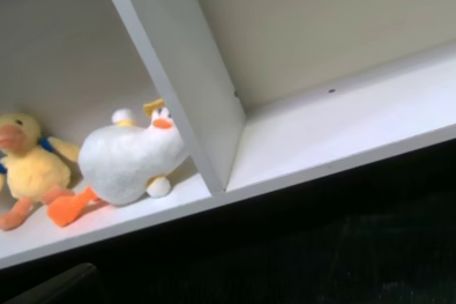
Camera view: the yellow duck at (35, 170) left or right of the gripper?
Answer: Should be left.
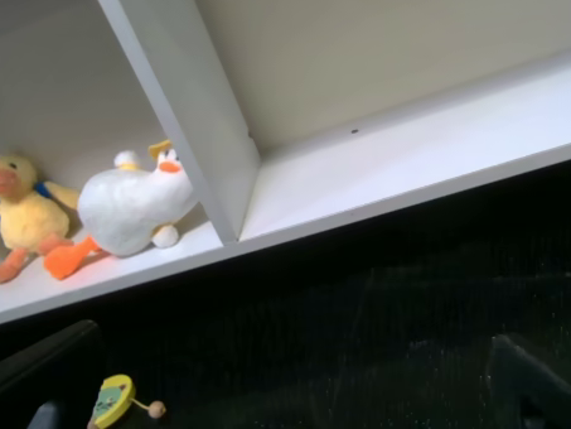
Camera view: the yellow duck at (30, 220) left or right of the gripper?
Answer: Should be left.
